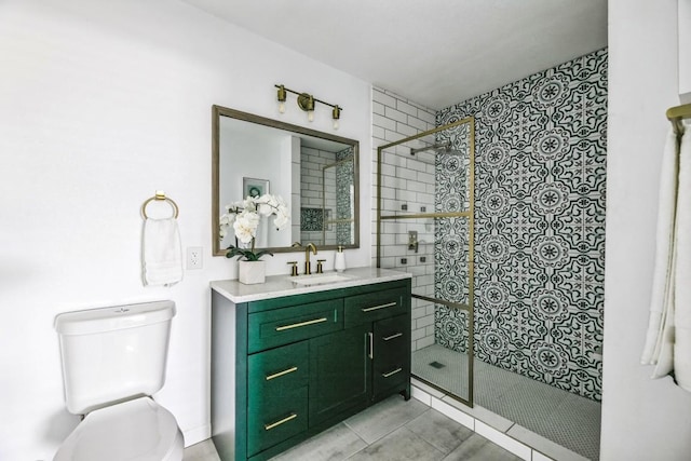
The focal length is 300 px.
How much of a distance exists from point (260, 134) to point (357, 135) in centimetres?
89

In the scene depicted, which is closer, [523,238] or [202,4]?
[202,4]

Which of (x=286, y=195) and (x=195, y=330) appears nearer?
(x=195, y=330)

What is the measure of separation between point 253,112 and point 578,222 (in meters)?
2.44

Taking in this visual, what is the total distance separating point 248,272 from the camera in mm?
1783

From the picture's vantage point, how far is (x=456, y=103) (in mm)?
3021

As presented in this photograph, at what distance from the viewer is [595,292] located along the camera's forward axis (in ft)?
7.04

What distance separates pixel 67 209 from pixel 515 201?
2.99 meters

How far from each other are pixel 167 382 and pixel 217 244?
806 millimetres

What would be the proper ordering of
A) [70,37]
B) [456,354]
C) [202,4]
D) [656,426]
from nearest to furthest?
[656,426] < [70,37] < [202,4] < [456,354]

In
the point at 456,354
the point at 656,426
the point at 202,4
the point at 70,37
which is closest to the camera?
the point at 656,426

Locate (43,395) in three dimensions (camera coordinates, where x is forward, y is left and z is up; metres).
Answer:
(1.39, 1.38, -0.76)

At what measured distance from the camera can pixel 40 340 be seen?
4.54 feet

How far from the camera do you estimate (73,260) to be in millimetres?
1457

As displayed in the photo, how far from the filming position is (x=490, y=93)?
276 cm

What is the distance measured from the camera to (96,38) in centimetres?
151

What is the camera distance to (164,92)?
1686 mm

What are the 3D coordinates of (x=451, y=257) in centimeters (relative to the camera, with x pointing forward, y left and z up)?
(224, -79, -20)

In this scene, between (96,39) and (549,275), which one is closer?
(96,39)

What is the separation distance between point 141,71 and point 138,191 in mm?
639

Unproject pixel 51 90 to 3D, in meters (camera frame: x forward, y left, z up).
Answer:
(1.41, 1.36, 0.65)

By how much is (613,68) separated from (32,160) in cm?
254

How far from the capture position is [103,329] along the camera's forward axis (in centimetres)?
134
